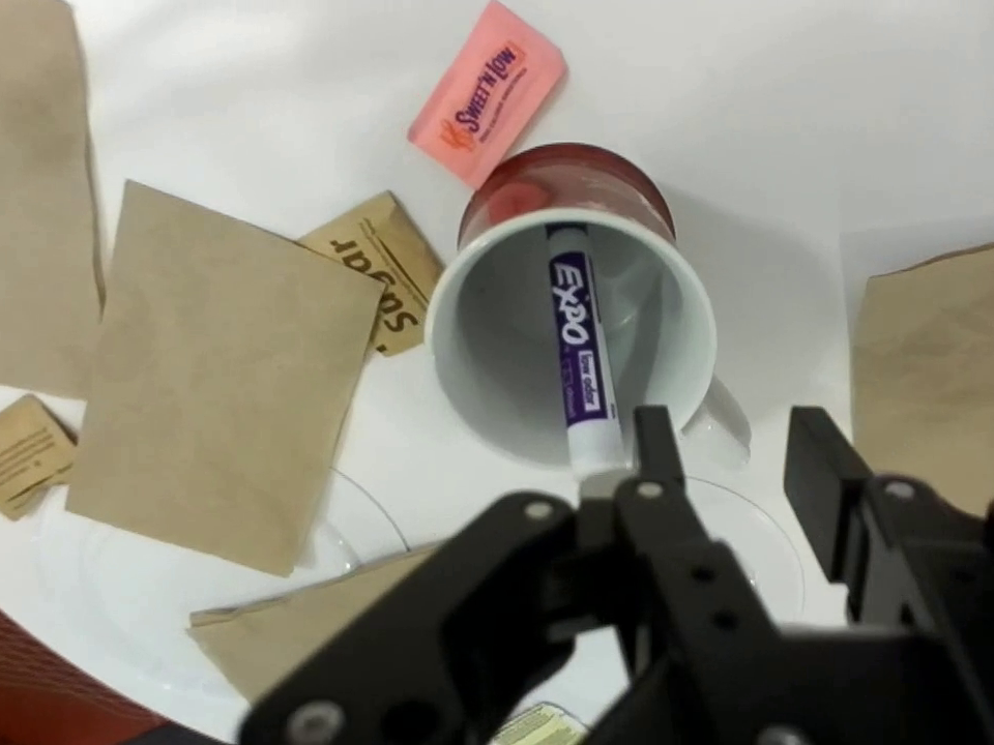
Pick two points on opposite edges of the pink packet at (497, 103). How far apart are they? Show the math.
Real size: about 3.4 cm
Edges: (448, 68), (526, 124)
Size in pixels = sqrt((526 - 448)^2 + (124 - 68)^2) = 96 px
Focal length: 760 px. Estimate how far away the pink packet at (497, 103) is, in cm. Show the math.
Depth = focal length * real size / size in pixels = 760 * 3.4 / 96 = 26.9 cm
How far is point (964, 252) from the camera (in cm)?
32.3
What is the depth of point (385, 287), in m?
0.32
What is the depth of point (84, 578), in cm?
38.7
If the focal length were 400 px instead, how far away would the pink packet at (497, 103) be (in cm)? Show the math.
Depth = focal length * real size / size in pixels = 400 * 3.4 / 96 = 14.2 cm
